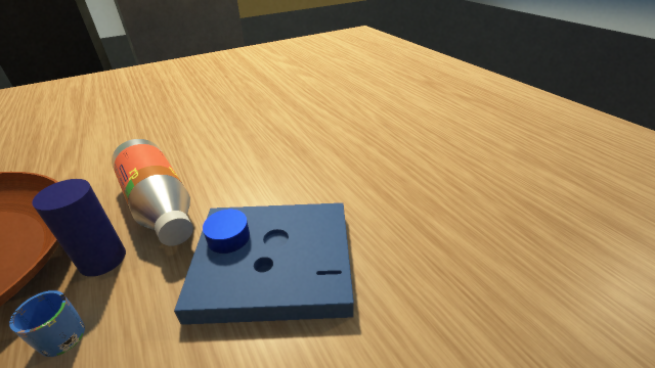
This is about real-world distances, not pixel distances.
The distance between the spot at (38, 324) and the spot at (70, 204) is 9 centimetres.
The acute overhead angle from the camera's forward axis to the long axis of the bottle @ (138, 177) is 34°.
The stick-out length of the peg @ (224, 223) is 2 centimetres.
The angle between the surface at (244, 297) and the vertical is 90°.
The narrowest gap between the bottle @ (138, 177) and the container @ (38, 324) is 8 centimetres.
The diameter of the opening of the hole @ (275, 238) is 2 centimetres.
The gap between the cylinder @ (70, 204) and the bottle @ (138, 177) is 2 centimetres.
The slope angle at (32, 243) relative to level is 0°.
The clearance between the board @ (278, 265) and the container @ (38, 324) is 7 centimetres.
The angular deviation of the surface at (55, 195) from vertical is 90°.
